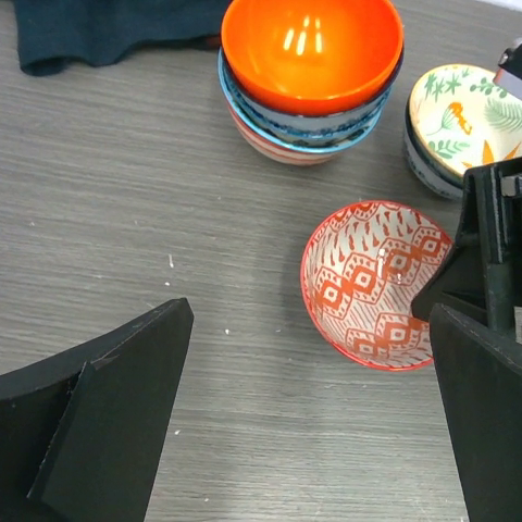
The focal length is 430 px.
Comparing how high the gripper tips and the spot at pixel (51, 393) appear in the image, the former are higher.
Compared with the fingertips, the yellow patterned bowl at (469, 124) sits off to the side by 13.9 cm to the right.
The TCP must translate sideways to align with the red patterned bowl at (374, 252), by 4.7 cm to the right.
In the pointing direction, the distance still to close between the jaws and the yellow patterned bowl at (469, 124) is 25.6 cm.
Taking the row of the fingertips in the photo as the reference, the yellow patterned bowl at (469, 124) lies above it.
